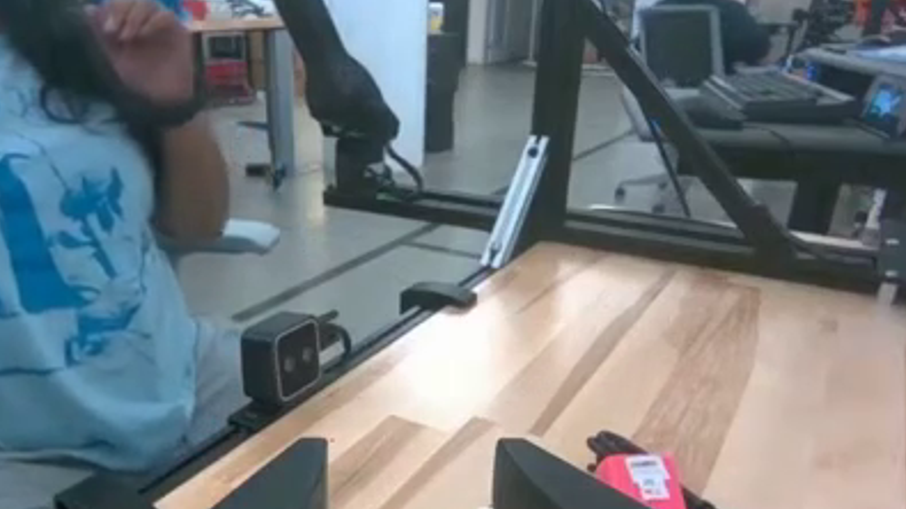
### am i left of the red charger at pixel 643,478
Yep.

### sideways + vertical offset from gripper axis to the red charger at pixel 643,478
12.2 centimeters to the right and 11.8 centimeters down.

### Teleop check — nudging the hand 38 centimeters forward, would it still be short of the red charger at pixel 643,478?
Nope.

